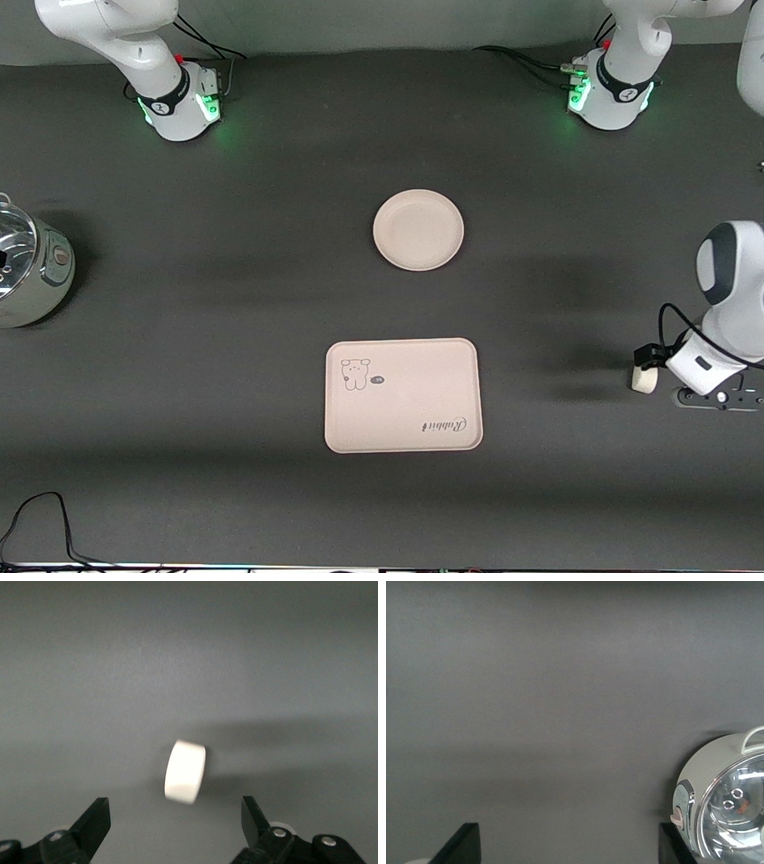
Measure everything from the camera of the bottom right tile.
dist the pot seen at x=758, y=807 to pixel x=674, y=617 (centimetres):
38
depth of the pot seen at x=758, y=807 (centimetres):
55
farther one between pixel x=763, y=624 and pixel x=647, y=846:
pixel x=647, y=846
